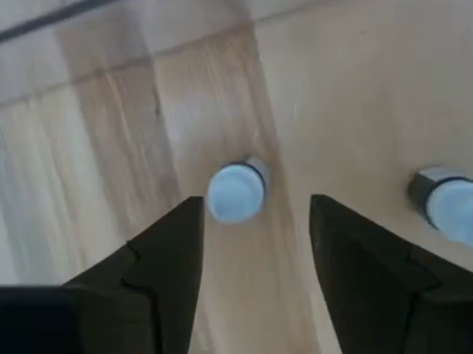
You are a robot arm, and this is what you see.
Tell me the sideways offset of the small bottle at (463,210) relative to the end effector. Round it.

Right by 6 cm

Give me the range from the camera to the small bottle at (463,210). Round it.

11 cm

